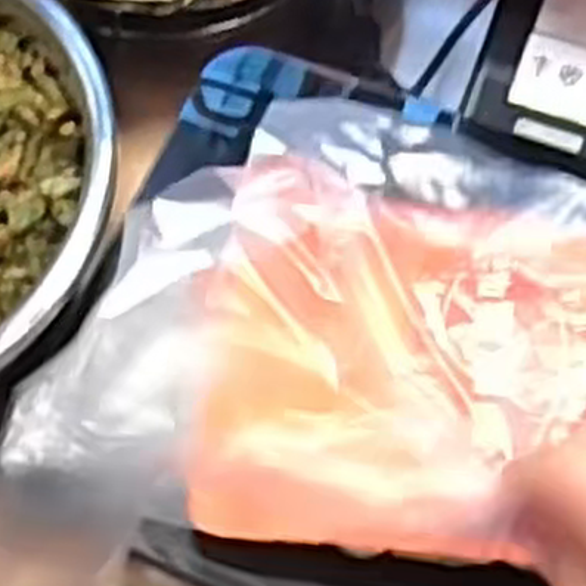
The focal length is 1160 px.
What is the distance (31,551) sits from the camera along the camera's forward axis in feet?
1.58

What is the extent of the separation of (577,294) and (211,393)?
0.17 m

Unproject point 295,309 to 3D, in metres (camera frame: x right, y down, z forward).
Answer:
(0.001, 0.006, 0.459)

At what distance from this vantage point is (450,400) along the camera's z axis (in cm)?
49.4

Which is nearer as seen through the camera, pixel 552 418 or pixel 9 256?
pixel 552 418

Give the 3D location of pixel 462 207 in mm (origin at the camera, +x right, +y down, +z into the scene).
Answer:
(80, -41, 553)

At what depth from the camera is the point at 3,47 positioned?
602 mm

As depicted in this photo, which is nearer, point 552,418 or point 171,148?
point 552,418

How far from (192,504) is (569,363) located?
16.7cm

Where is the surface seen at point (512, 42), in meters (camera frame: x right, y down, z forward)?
(0.118, -0.135, 0.625)

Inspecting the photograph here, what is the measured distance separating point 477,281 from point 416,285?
0.088 ft

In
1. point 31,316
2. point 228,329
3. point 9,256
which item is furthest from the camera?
point 9,256

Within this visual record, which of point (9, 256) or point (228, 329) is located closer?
point (228, 329)

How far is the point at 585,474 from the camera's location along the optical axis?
384mm

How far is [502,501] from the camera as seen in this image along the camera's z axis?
411mm

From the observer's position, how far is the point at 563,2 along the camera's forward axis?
616 mm

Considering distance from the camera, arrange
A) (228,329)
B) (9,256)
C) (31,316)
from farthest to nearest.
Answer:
(9,256), (31,316), (228,329)

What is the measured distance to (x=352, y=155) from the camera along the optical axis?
0.53 m

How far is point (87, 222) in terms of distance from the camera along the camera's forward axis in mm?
536

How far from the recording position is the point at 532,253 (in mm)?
549

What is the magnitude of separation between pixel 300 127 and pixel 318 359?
0.12 metres

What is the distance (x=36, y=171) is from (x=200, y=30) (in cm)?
23.3

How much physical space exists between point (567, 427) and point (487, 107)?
0.21 metres
